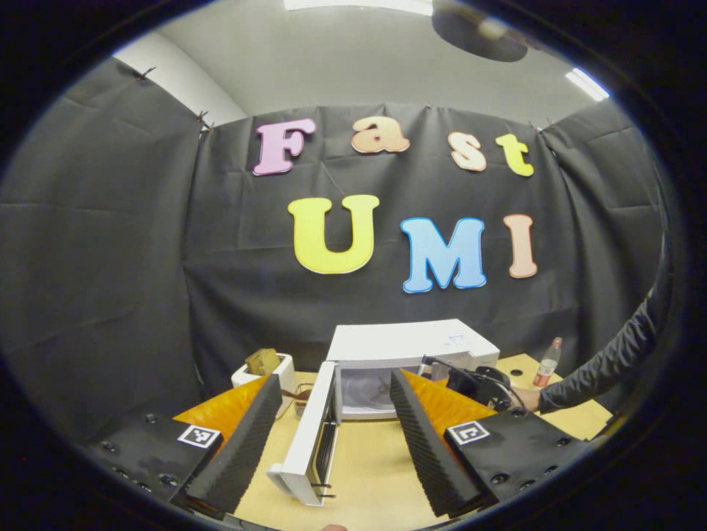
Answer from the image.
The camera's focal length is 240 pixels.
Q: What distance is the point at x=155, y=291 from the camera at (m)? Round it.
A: 0.64
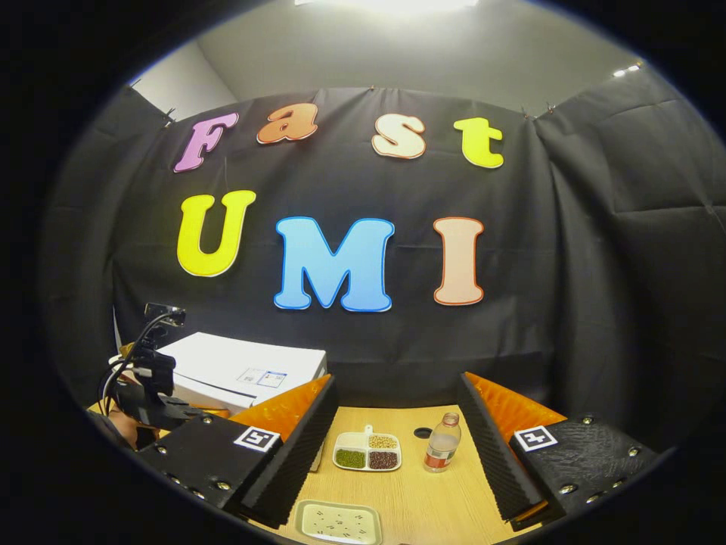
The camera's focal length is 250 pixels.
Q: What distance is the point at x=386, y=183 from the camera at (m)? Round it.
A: 0.66
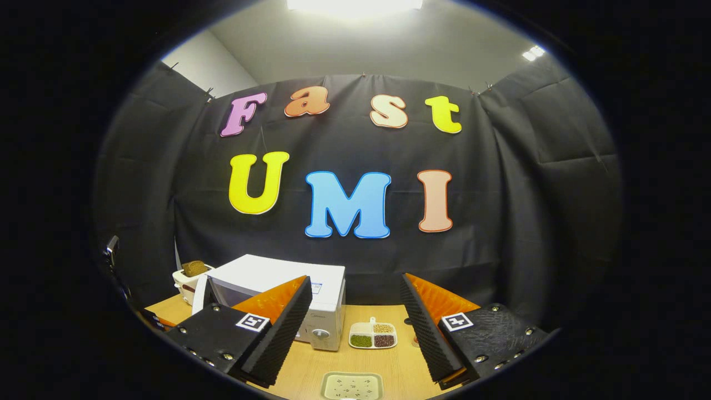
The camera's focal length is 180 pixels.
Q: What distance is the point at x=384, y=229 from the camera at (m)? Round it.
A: 0.68
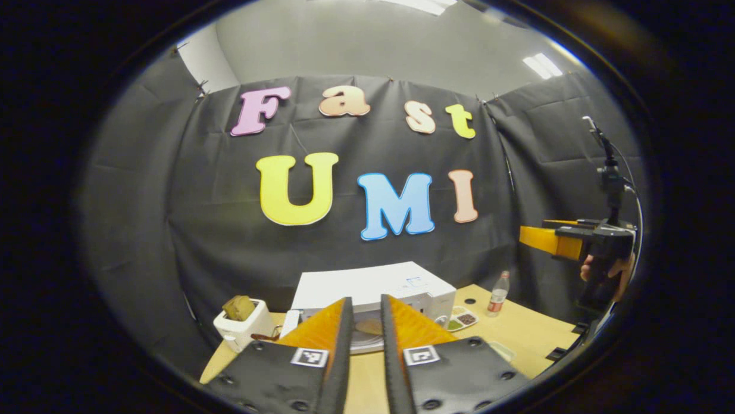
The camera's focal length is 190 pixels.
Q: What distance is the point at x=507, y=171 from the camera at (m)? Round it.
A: 1.04
